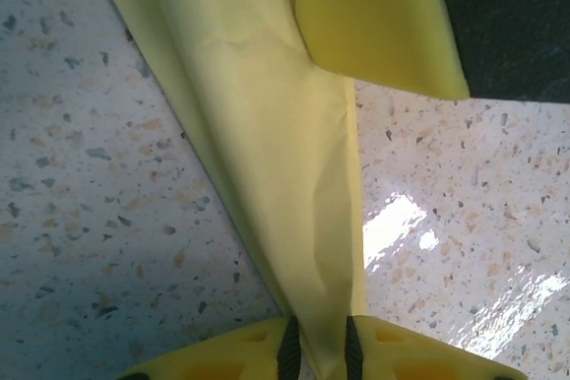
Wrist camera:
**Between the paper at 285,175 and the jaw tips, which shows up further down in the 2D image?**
the jaw tips

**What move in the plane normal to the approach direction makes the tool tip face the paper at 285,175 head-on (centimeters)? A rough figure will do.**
left 1, up 4

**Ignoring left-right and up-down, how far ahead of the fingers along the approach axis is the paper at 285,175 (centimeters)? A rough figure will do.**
1

